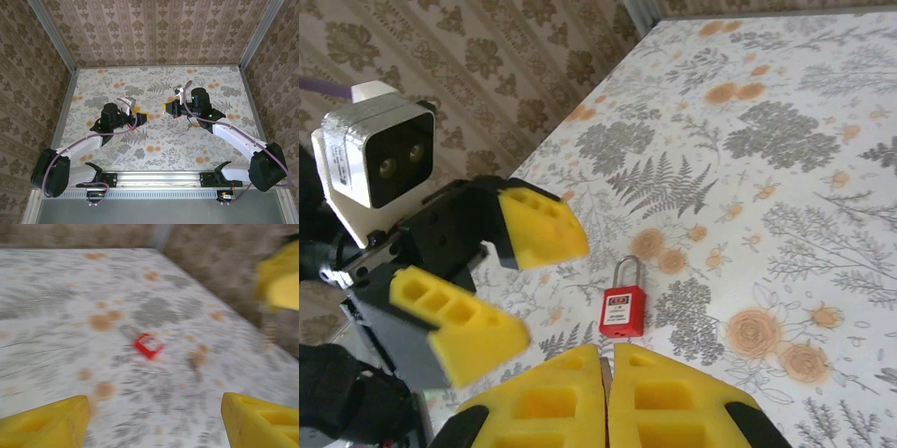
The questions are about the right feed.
Query: For this image, determine the depth of the red padlock at (624, 312). Give it in cm. Digits only.
Result: 34.4
Query: Guess how far the spot at (477, 202) is from the lens. Give it in cm. Digits only.
Result: 23.2
Query: depth check: the spot at (632, 282) vs the spot at (432, 291), which is farther
Result: spot at (632, 282)
Query: please estimate depth for the spot at (793, 361)
Give it in cm. Digits only.
Result: 26.7
